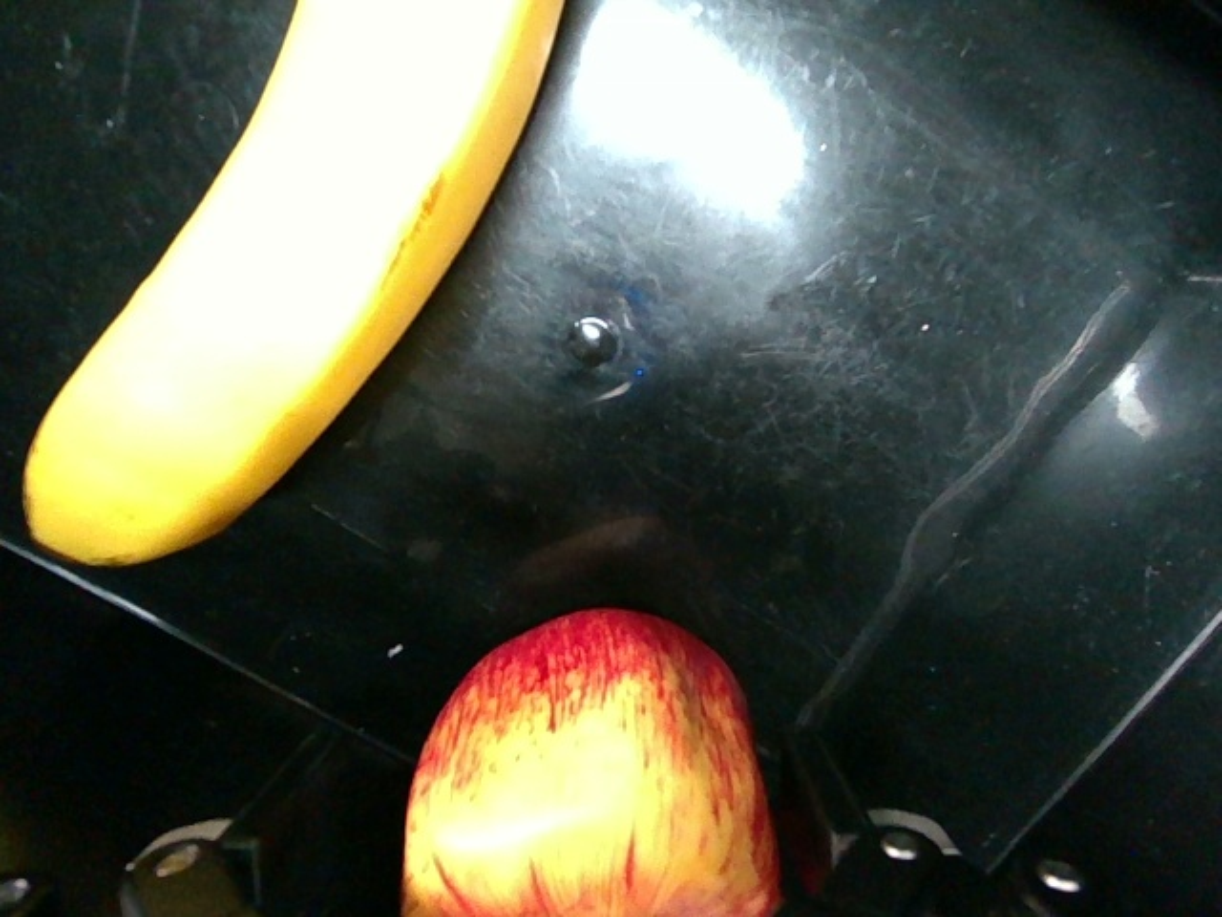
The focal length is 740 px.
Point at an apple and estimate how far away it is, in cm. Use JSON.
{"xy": [590, 772], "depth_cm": 11.4}
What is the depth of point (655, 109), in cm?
14.0
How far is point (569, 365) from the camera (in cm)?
15.5
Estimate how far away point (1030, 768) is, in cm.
17.6
